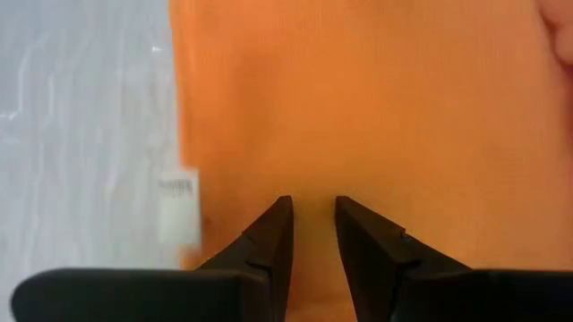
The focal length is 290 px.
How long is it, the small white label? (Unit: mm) approximately 31mm
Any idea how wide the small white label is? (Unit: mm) approximately 17mm
